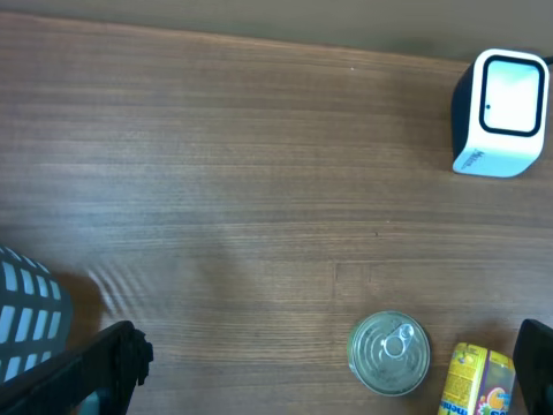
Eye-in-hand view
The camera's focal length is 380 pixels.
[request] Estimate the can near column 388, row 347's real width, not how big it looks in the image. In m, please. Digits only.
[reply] 0.078
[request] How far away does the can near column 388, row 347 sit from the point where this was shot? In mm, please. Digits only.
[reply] 351
